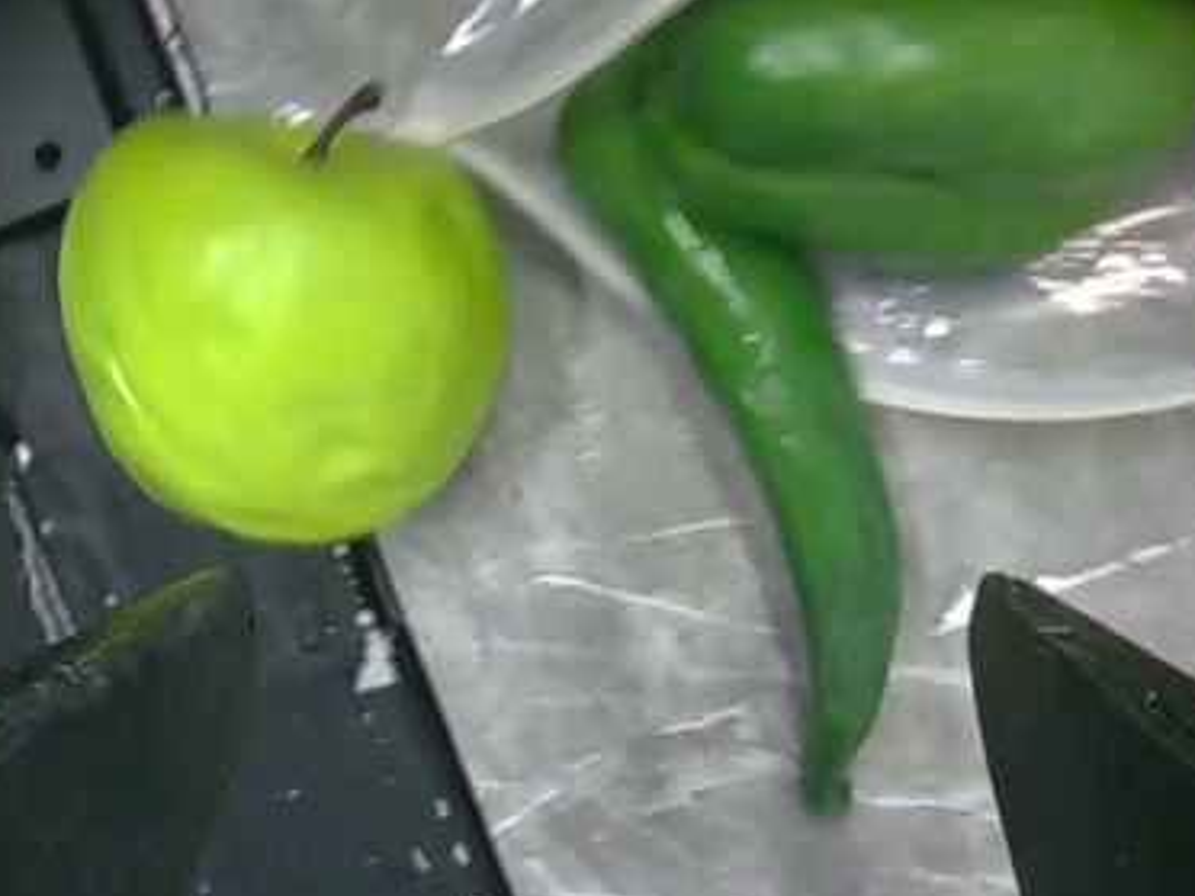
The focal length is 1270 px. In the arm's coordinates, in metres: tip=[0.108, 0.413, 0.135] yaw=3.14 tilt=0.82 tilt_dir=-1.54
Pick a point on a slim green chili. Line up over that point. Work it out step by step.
Slim green chili: pixel (775, 406)
Where the gripper would land: (656, 502)
Error right in the picture ≈ 0.024 m
Error up in the picture ≈ 0.022 m
Picture right, in the arm's axes = (cos(yaw), sin(yaw)) = (cos(3.14), sin(3.14)) = (-1.000, 0.002)
Picture up, in the arm's axes = (-sin(yaw), cos(yaw)) = (-0.002, -1.000)
Move = error right × picture right + error up × picture up = 0.024 × (-1.000, 0.002) + 0.022 × (-0.002, -1.000) = (-0.024, -0.022) m
New position = tip + move = (0.108, 0.413) + (-0.024, -0.022) = (0.084, 0.391) m
Distance to move = √((-0.024)² + (-0.022)²) = 0.033 m
Lined up to begin with (within 0.02 m)? 0.033 ≥ 0.02, so no
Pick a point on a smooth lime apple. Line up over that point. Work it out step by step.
Smooth lime apple: pixel (284, 319)
Where the gripper would land: (656, 502)
Error right in the picture ≈ -0.056 m
Error up in the picture ≈ 0.037 m
Picture right, in the arm's axes = (cos(yaw), sin(yaw)) = (cos(3.14), sin(3.14)) = (-1.000, 0.002)
Picture up, in the arm's axes = (-sin(yaw), cos(yaw)) = (-0.002, -1.000)
Move = error right × picture right + error up × picture up = -0.056 × (-1.000, 0.002) + 0.037 × (-0.002, -1.000) = (0.056, -0.037) m
New position = tip + move = (0.108, 0.413) + (0.056, -0.037) = (0.164, 0.376) m
Distance to move = √(0.056² + (-0.037)²) = 0.067 m
Lined up to begin with (within 0.02 m)? 0.067 ≥ 0.02, so no
